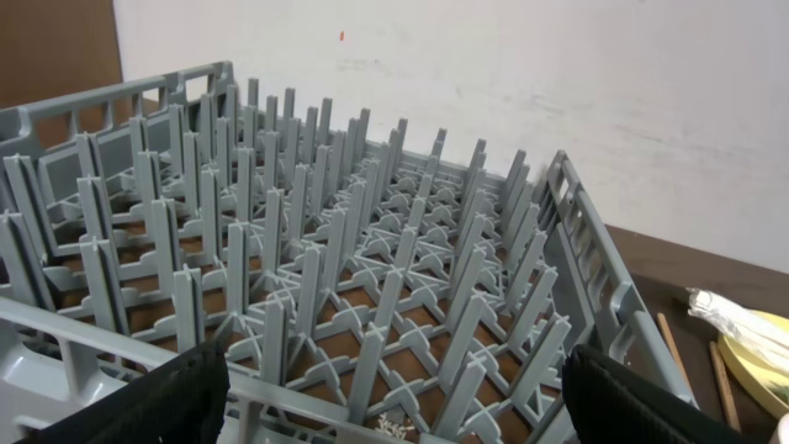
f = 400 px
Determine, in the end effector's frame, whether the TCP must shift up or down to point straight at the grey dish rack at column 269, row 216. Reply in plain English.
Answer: Shift down.
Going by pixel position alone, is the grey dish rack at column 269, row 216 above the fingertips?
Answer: Yes.
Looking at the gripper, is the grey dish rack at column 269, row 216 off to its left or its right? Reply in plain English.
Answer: Left, judging by the image.
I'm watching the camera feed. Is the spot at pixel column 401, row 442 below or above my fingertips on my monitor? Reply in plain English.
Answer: The spot at pixel column 401, row 442 appears below the fingertips in the picture.
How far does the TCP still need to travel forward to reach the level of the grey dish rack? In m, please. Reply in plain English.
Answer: Roughly 0.211 m ahead of the tips.
